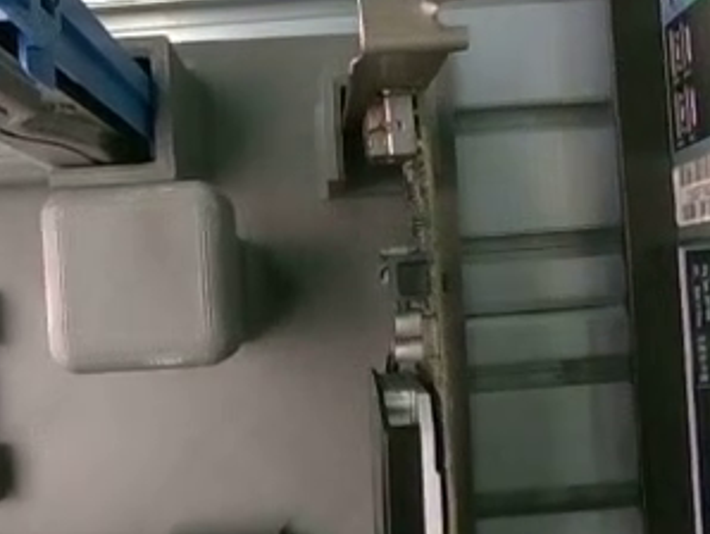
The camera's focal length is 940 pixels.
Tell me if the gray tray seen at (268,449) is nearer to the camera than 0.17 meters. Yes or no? no
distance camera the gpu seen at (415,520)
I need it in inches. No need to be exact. 8 inches
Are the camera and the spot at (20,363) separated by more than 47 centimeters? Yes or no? no
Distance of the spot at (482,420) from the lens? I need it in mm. 291 millimeters
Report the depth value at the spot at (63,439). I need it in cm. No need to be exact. 28 centimeters
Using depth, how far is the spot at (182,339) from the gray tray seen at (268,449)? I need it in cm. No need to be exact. 15 centimeters
